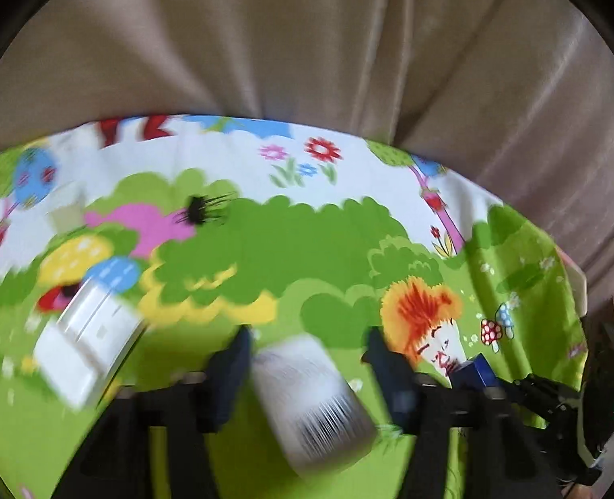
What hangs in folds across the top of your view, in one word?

Curtain

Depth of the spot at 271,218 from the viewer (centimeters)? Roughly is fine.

23

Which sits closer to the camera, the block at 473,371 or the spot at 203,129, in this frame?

block at 473,371

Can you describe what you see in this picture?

Your black gripper is over a colorful cartoon-print cloth with a blurry white box between its fingers, another white box to the left, a small dark blue object at the right, and a beige-brown curtain behind.

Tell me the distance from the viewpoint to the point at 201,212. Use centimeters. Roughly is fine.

22

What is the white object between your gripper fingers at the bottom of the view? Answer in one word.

Box

